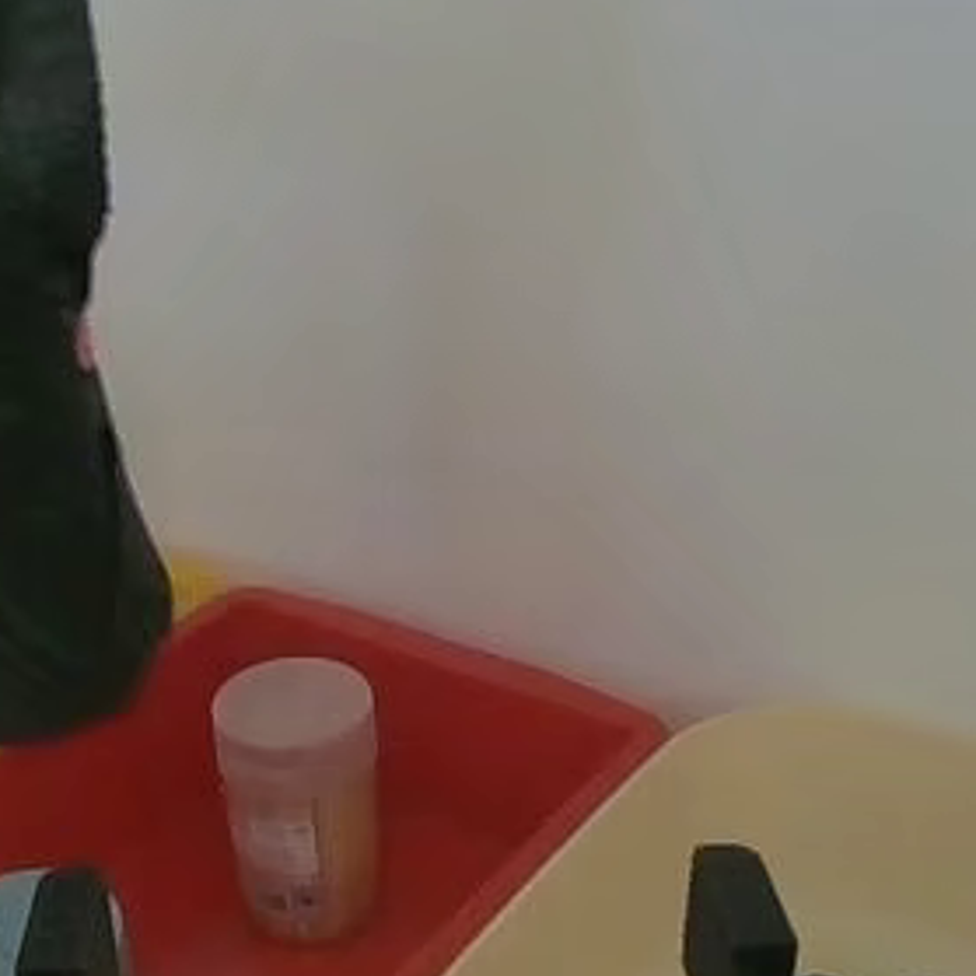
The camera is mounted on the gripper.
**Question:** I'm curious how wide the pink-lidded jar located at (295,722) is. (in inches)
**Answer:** 1.8 inches

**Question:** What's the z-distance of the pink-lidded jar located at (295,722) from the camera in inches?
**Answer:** 16.3 inches

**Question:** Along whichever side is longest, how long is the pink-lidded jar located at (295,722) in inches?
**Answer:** 3.5 inches

